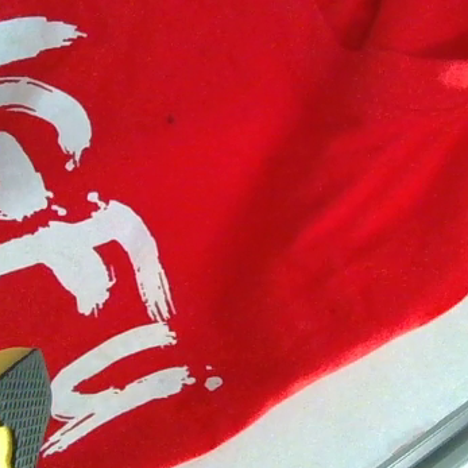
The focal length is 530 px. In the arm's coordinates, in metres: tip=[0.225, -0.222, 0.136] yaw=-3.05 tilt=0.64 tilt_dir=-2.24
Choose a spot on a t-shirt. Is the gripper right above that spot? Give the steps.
T-shirt: pixel (213, 73)
Spot straight below the gripper: (133, 275)
Error right in the picture ≈ 0.031 m
Error up in the picture ≈ 0.074 m
Picture right, in the arm's axes = (cos(yaw), sin(yaw)) = (cos(-3.05), sin(-3.05)) = (-0.996, -0.091)
Picture up, in the arm's axes = (-sin(yaw), cos(yaw)) = (0.091, -0.996)
Move = error right × picture right + error up × picture up = 0.031 × (-0.996, -0.091) + 0.074 × (0.091, -0.996) = (-0.024, -0.077) m
Target = tip + move = (0.225, -0.222) + (-0.024, -0.077) = (0.201, -0.299) m
Length of the move = √((-0.024)² + (-0.077)²) = 0.081 m
Lined up (within 0.02 m)? 0.081 ≥ 0.02, so no
